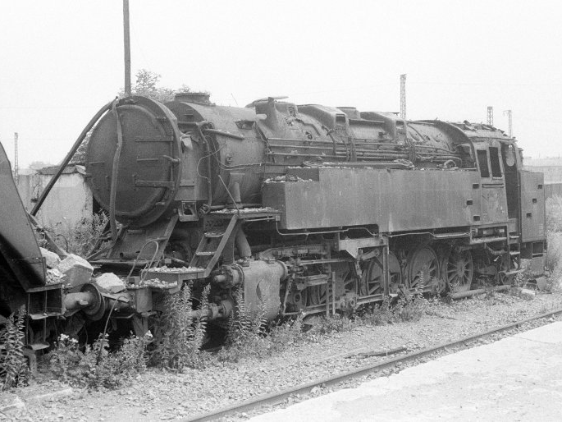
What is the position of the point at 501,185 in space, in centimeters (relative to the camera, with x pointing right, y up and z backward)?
(457, 54, -1380)

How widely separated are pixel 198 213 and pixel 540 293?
28.2 feet

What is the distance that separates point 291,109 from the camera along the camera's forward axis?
35.3ft

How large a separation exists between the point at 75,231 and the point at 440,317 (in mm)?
7366

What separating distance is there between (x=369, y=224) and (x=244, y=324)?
3208 mm

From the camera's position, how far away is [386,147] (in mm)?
11988

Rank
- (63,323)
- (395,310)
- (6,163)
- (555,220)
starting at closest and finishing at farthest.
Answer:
(6,163) → (63,323) → (395,310) → (555,220)

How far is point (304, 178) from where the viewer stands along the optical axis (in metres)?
9.85

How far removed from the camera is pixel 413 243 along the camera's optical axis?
12.3 m

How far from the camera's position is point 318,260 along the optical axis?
10.1 m

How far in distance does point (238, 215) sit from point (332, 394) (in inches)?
118

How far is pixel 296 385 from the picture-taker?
7088 mm

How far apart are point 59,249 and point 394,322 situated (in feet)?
18.1

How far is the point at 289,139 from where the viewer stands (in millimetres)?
10156

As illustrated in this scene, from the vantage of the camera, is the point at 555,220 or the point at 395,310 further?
the point at 555,220

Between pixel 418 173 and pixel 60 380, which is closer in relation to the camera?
pixel 60 380

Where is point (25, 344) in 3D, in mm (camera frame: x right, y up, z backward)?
(-2580, -1349, -6860)

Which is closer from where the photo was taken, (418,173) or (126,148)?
(126,148)

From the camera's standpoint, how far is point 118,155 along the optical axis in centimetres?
880

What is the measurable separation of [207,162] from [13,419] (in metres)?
4.42

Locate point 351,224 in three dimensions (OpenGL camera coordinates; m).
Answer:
(1.09, -0.21, -10.35)

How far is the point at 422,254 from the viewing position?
1252cm

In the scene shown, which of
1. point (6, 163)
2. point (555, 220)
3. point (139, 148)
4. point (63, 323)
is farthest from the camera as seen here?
point (555, 220)
